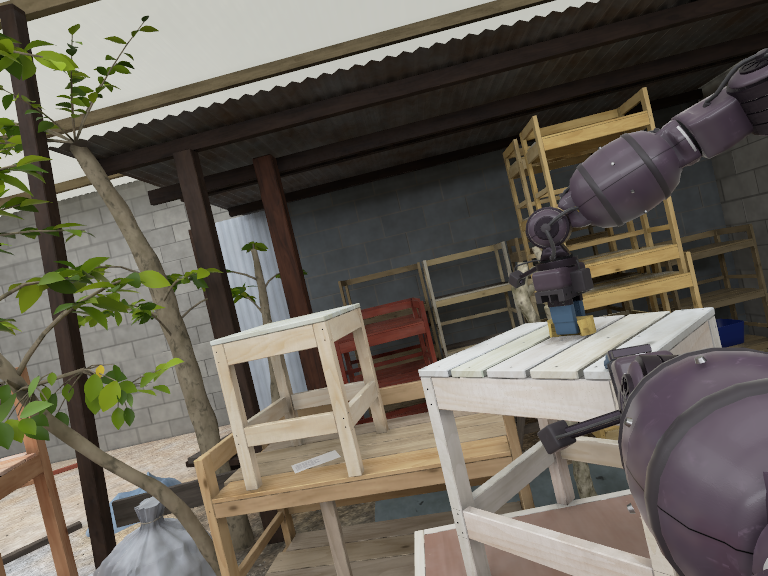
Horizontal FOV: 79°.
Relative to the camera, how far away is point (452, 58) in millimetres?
2292

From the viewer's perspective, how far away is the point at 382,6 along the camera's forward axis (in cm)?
307.4

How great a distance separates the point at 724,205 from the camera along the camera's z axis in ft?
13.245

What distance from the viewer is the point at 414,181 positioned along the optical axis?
423.9 centimetres

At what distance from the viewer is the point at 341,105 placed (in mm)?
2387

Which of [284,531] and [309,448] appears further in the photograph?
[284,531]

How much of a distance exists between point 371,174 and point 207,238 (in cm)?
209.0

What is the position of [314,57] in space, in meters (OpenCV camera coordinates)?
(-0.512, -1.699, 3.413)

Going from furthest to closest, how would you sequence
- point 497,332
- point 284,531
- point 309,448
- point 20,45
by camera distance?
point 497,332
point 20,45
point 284,531
point 309,448

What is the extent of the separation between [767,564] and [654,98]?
470.9 centimetres

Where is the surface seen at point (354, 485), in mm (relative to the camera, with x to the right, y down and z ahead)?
(-72, 482, 1131)

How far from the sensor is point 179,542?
163.4 cm

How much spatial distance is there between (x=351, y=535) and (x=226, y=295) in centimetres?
139.8

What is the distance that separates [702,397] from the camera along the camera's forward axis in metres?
0.225

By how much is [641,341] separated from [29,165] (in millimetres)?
1358

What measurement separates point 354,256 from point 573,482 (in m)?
2.747

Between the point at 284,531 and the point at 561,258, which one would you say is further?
the point at 284,531

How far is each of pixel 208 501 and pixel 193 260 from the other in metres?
4.579

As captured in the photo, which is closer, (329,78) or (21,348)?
(329,78)

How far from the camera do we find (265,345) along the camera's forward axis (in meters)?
1.157

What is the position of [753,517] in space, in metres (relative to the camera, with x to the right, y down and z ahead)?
(0.147, 0.091, 0.184)

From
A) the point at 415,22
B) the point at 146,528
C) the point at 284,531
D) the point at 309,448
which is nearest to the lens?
the point at 309,448

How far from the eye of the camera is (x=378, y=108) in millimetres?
2727
